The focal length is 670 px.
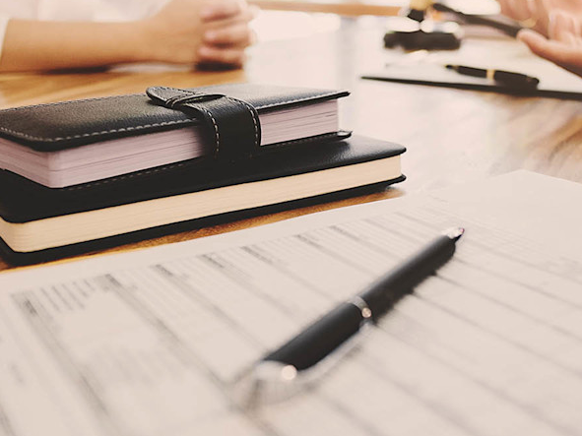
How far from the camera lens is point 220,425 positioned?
8.8 inches

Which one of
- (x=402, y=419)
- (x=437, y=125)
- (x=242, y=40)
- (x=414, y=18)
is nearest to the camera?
(x=402, y=419)

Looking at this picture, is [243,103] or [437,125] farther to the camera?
[437,125]

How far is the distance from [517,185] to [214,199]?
217 millimetres

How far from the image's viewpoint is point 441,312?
29 cm

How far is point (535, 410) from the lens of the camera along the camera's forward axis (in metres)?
0.22

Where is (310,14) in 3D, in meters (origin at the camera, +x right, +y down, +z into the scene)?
(0.07, -0.67, 2.21)

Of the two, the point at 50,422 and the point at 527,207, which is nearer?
the point at 50,422

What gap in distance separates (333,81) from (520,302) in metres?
0.70

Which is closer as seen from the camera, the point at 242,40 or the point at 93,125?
the point at 93,125

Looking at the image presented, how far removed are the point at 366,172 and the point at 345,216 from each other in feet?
0.24

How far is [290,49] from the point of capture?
129 centimetres

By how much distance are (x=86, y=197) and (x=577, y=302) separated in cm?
27

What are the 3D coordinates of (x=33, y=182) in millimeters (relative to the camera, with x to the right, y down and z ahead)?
(-149, -21, 408)

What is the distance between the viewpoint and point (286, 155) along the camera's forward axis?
484mm

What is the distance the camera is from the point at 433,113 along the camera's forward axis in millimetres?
766

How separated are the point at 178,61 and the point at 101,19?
1.79 ft

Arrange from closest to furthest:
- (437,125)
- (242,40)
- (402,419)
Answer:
1. (402,419)
2. (437,125)
3. (242,40)

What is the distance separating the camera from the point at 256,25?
1863 mm

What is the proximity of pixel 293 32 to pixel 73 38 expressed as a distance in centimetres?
62

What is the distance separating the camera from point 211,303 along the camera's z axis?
12.3 inches

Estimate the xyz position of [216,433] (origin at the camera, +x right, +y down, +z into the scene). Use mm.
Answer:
(-23, 69, 219)

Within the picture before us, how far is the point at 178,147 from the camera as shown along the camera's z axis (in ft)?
1.40
